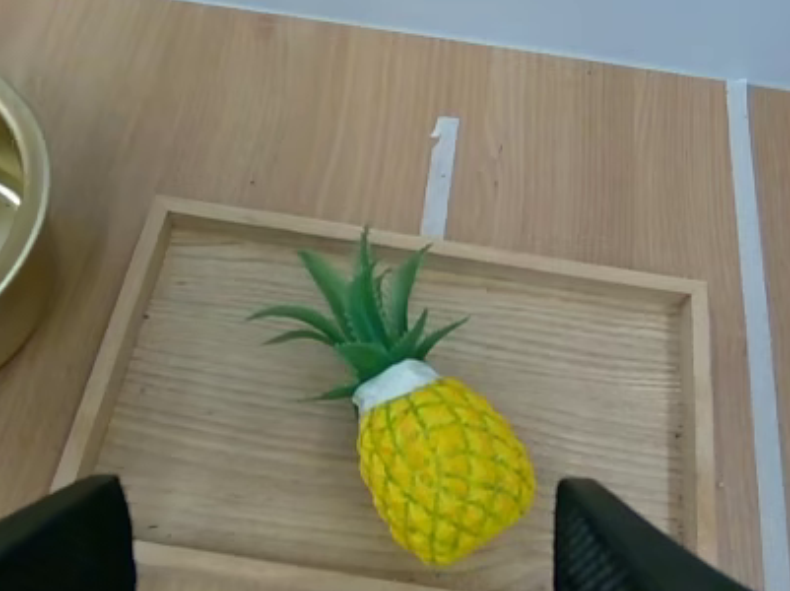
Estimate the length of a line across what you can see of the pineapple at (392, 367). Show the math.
Physical span ≈ 12.2 cm
Opposite edges: (322, 259), (499, 531)
Span in the image = √((499 − 322)² + (531 − 259)²) = 325 px
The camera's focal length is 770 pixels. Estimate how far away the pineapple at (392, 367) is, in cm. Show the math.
Depth = focal length × physical span ÷ span in the image = 770 × 12.2 ÷ 325 = 28.9 cm
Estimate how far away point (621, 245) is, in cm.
38.8
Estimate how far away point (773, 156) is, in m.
0.421
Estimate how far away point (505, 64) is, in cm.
43.7
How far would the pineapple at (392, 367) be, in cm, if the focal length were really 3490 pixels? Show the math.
Depth = focal length × physical span ÷ span in the image = 3490 × 12.2 ÷ 325 = 131.0 cm
